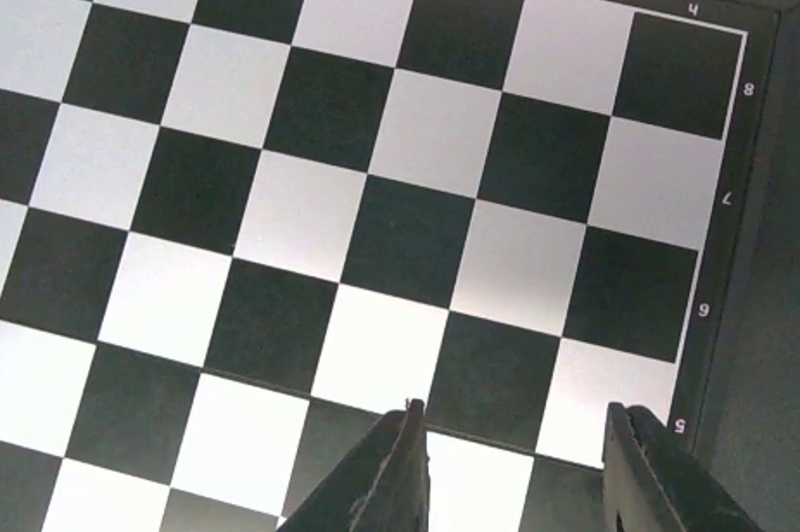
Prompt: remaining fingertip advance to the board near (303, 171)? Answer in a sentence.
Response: Projected onto the approach axis, the distance from the fingertips to the board comes to 10.4 centimeters.

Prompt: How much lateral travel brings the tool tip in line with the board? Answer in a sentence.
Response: Taken left-right from the claw, the board is located 6.0 centimeters to the left.

